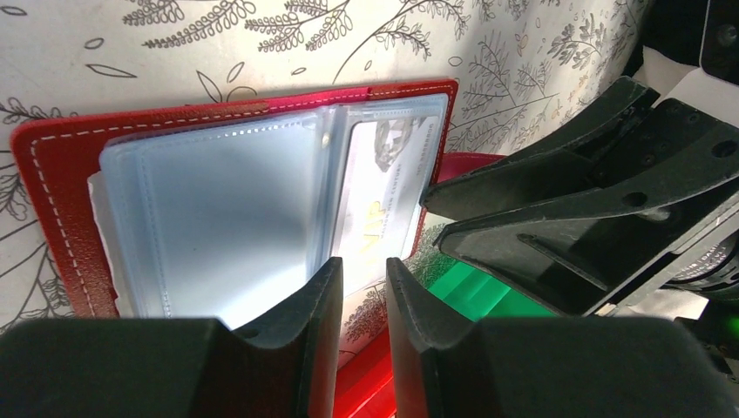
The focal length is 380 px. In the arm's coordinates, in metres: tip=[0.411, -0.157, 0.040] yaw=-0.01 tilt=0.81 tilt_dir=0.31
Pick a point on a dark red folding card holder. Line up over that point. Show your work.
Dark red folding card holder: pixel (57, 145)
Where the gripper would land: (338, 240)
Offset right in the picture: about -0.072 m
Offset up in the picture: about 0.067 m
Picture right, in the arm's axes = (cos(yaw), sin(yaw)) = (cos(-0.01), sin(-0.01)) = (1.000, -0.010)
Picture up, in the arm's axes = (-sin(yaw), cos(yaw)) = (0.010, 1.000)
Move = offset right * picture right + offset up * picture up = -0.072 * (1.000, -0.010) + 0.067 * (0.010, 1.000) = (-0.071, 0.068) m
New position = tip + move = (0.411, -0.157) + (-0.071, 0.068) = (0.340, -0.089) m
Length of the move = sqrt((-0.071)^2 + 0.068^2) = 0.098 m
Already lined up (within 0.02 m)? 0.098 >= 0.02, so no
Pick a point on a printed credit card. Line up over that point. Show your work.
Printed credit card: pixel (393, 144)
Where the gripper would land: (338, 240)
Offset right in the picture: about 0.031 m
Offset up in the picture: about 0.035 m
Picture right, in the arm's axes = (cos(yaw), sin(yaw)) = (cos(-0.01), sin(-0.01)) = (1.000, -0.010)
Picture up, in the arm's axes = (-sin(yaw), cos(yaw)) = (0.010, 1.000)
Move = offset right * picture right + offset up * picture up = 0.031 * (1.000, -0.010) + 0.035 * (0.010, 1.000) = (0.031, 0.035) m
New position = tip + move = (0.411, -0.157) + (0.031, 0.035) = (0.442, -0.122) m
Length of the move = sqrt(0.031^2 + 0.035^2) = 0.047 m
Already lined up (within 0.02 m)? 0.047 >= 0.02, so no
